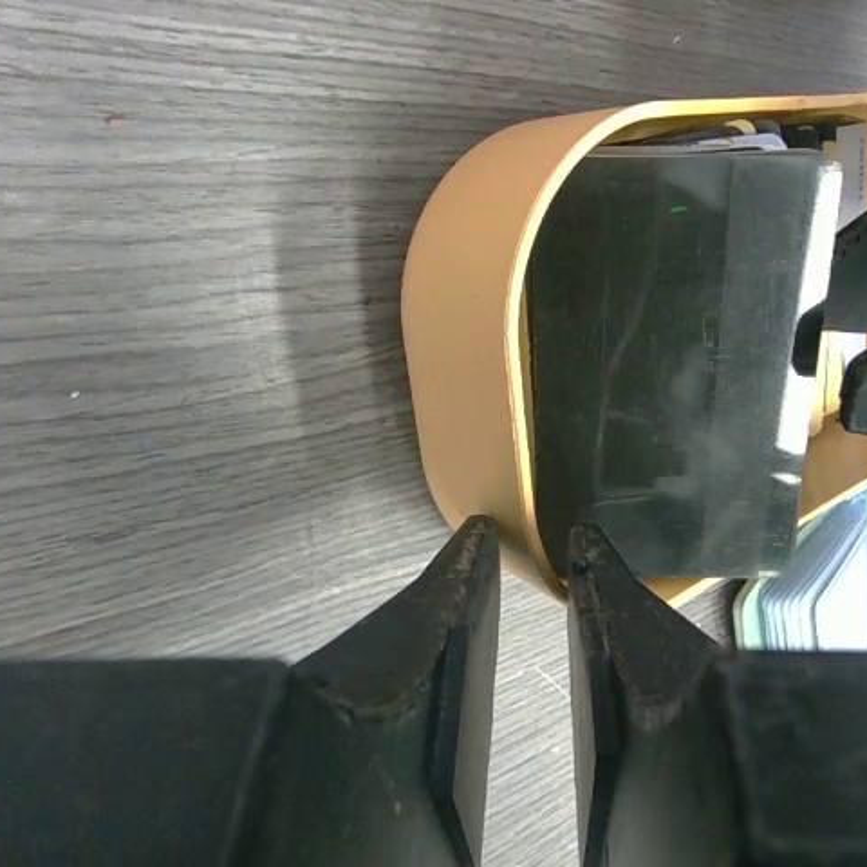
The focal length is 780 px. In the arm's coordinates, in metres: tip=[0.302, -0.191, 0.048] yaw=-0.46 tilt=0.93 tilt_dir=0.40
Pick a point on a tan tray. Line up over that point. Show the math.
Tan tray: at (475, 233)
Going straight down, the gripper lands at: (432, 494)
Offset right in the image ≈ -0.011 m, after correcting for the viewing angle (in raw pixels, the point is right of the landing spot)
Offset up in the image ≈ 0.055 m
Image right, in the arm's axes = (cos(yaw), sin(yaw)) = (cos(-0.46), sin(-0.46)) = (0.896, -0.444)
Image up, in the arm's axes = (-sin(yaw), cos(yaw)) = (0.444, 0.896)
Move = offset right × image right + offset up × image up = -0.011 × (0.896, -0.444) + 0.055 × (0.444, 0.896) = (0.015, 0.054) m
New position = tip + move = (0.302, -0.191) + (0.015, 0.054) = (0.317, -0.137) m
Distance to move = √(0.015² + 0.054²) = 0.056 m
Lined up before the move (within 0.02 m)? 0.056 ≥ 0.02, so no
